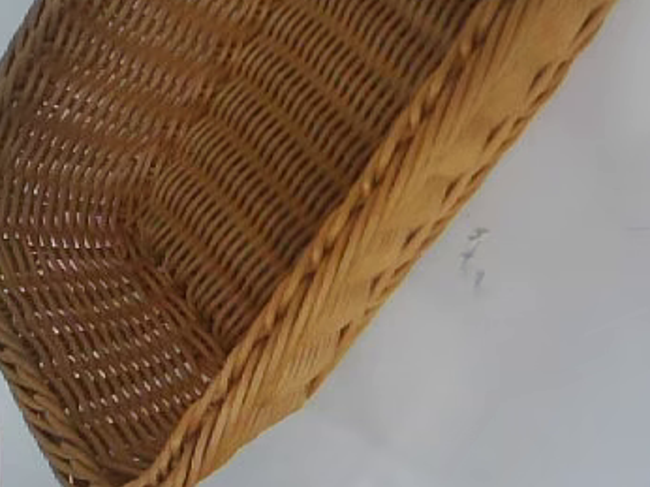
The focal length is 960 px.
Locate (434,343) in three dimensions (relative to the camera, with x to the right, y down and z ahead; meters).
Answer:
(0.037, 0.034, 0.327)

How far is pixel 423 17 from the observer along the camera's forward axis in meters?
0.349

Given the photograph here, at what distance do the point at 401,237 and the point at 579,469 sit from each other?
0.287 ft

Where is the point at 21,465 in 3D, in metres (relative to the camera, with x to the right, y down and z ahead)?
(-0.138, 0.101, 0.443)

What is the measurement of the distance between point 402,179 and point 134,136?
18.1cm

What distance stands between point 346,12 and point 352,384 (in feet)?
0.466

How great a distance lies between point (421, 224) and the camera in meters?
0.304

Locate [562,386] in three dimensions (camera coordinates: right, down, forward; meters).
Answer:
(0.073, 0.044, 0.299)

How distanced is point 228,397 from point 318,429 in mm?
80

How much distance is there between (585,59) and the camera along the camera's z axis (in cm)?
31.1

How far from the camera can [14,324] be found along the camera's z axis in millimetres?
353

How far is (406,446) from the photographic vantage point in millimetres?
327

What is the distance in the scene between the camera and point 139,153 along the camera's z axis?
0.413 meters

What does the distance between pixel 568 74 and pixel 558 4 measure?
0.054 m

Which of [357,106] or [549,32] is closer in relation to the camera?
[549,32]

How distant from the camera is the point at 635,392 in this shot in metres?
0.285

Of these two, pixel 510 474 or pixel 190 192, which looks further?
pixel 190 192

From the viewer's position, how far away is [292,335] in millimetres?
275

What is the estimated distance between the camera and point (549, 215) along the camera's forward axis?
1.022 feet

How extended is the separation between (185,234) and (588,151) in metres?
0.172
